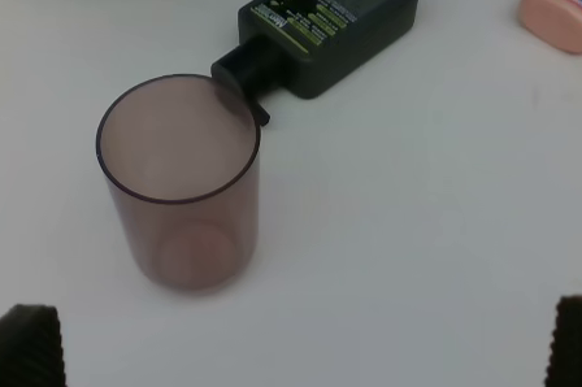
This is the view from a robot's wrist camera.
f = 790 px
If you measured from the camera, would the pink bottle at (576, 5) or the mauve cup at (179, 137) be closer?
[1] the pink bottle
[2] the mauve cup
[2] the mauve cup
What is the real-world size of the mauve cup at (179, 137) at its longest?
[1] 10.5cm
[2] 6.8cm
[1] 10.5cm
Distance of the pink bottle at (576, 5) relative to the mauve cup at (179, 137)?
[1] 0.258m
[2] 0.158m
[1] 0.258m
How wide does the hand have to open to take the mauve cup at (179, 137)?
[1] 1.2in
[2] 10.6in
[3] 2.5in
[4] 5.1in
[3] 2.5in
